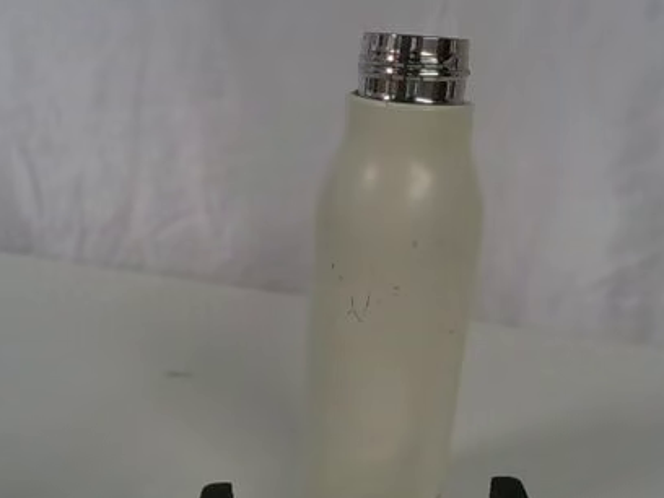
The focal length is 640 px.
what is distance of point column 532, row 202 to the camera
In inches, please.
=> 22.5
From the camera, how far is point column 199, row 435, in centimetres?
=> 38.7
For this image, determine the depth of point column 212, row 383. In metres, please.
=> 0.447
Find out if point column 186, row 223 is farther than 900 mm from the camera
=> Nope
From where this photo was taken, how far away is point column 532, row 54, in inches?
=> 21.1
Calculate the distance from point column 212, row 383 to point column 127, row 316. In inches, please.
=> 5.5
